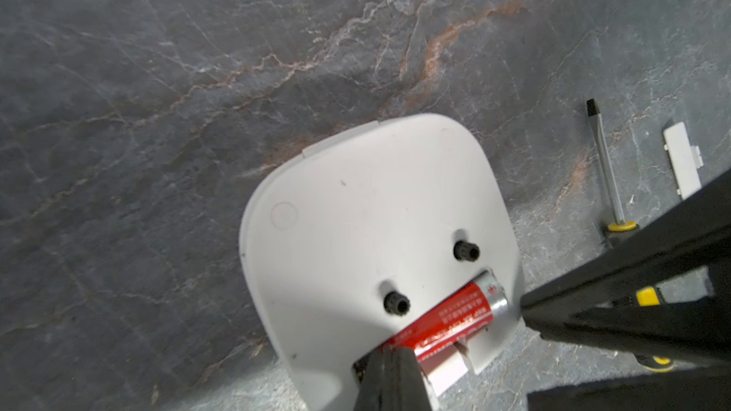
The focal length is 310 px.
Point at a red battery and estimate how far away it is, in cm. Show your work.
Pixel: (470, 310)
Opposite edges: (436, 306), (459, 338)
Apparent span = √((459 − 436)² + (338 − 306)²) = 39 px
True span ≈ 1.3 cm
Depth = focal length × true span / apparent span = 310 × 1.3 / 39 = 10.3 cm
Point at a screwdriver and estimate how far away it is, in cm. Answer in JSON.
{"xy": [613, 230], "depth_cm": 18.7}
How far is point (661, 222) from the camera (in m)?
0.094
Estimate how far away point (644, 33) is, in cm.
21.7
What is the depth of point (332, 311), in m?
0.091
